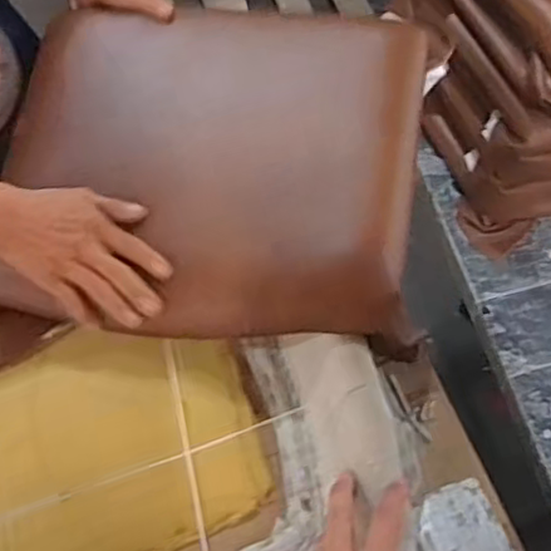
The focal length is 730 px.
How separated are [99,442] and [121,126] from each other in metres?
0.333

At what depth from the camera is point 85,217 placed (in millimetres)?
748

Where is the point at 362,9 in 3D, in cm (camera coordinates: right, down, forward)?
(31.9, -98.9, 256.9)

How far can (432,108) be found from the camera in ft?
4.209

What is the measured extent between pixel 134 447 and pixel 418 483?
281 mm

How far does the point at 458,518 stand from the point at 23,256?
1.571 feet

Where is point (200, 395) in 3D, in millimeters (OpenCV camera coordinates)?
(-70, 113, 764)

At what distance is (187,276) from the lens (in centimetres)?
74.5

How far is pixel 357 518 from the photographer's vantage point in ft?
2.124

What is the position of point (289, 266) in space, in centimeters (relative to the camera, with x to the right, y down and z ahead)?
(1.6, -1.2, 73.4)

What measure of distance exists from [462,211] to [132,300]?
668 millimetres

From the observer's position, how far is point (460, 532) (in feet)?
2.310

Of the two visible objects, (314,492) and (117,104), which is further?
(117,104)

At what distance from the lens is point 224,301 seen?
2.442 feet

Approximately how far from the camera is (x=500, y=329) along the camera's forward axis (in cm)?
111.5

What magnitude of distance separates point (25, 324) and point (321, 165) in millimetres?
352

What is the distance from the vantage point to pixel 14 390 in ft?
2.473

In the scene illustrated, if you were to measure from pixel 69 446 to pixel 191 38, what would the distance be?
49.5cm

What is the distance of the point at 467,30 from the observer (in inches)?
42.83
